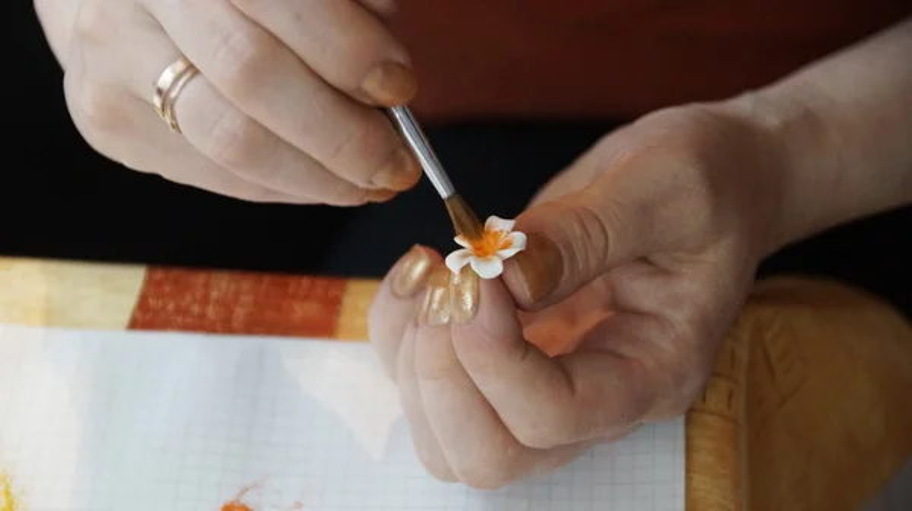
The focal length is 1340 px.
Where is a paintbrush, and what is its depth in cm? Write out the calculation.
Position in the image: (437, 174)
Edges: (394, 107), (476, 238)
Apparent size = sqrt((476 - 394)^2 + (238 - 107)^2) = 155 px
True size ≈ 4.3 cm
Distance from the camera = focal length * true size / apparent size = 1340 * 4.3 / 155 = 37.2 cm
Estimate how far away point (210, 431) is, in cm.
41.2
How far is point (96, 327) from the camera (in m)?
0.430
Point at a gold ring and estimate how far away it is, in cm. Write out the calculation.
Position in the image: (172, 90)
Edges: (163, 119), (181, 57)
Apparent size = sqrt((181 - 163)^2 + (119 - 57)^2) = 65 px
True size ≈ 1.8 cm
Distance from the camera = focal length * true size / apparent size = 1340 * 1.8 / 65 = 37.1 cm
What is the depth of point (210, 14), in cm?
36.5
